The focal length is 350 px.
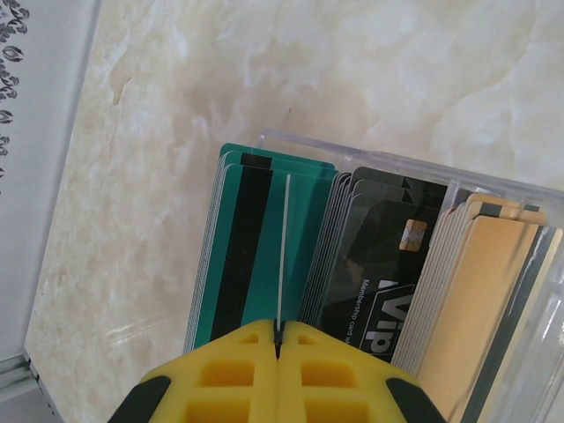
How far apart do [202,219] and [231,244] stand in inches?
4.57

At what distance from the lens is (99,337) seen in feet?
1.071

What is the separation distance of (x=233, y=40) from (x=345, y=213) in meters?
0.158

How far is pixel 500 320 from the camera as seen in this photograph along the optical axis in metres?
0.115

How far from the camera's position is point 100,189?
31.2 cm

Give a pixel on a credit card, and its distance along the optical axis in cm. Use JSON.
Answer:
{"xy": [282, 246], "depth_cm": 12.9}

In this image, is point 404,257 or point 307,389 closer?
point 307,389

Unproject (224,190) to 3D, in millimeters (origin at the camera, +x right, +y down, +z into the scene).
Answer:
(-18, -8, 122)

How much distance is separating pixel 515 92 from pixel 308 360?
0.133 meters

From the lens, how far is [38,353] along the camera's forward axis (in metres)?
0.410

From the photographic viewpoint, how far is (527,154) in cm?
13.3

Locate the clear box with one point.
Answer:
(397, 158)

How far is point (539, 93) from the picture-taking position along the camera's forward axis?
0.130m

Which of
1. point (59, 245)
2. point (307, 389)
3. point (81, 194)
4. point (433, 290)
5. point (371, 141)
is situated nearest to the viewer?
point (307, 389)

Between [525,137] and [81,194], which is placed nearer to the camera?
[525,137]

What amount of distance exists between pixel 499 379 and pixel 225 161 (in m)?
0.133

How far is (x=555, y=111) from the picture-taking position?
5.04 inches

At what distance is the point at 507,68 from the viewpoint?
0.136 metres

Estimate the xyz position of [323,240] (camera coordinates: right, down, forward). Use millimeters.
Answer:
(17, 9, 121)
